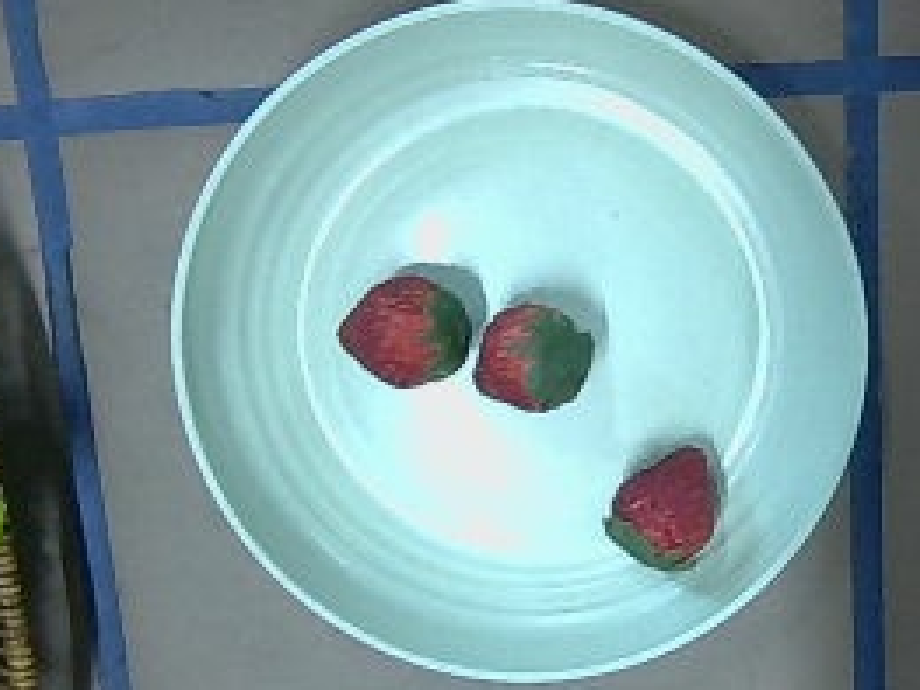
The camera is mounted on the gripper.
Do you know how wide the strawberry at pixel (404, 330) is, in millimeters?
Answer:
approximately 32 mm
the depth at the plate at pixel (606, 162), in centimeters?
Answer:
approximately 46.9 cm
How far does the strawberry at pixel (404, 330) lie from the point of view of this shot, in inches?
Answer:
approximately 17.8 in
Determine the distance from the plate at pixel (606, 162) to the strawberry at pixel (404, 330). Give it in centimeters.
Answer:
approximately 7.5 cm
